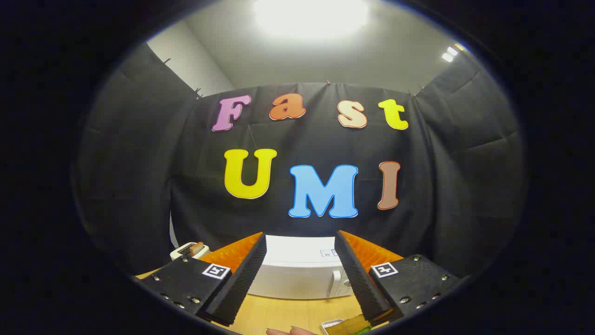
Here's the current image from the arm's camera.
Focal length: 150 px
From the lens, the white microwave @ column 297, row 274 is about 35 cm away.
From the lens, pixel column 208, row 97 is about 95 cm away.
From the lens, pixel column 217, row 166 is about 79 cm away.
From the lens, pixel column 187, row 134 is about 85 cm away.
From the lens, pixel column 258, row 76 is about 179 cm away.
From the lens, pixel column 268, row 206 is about 74 cm away.
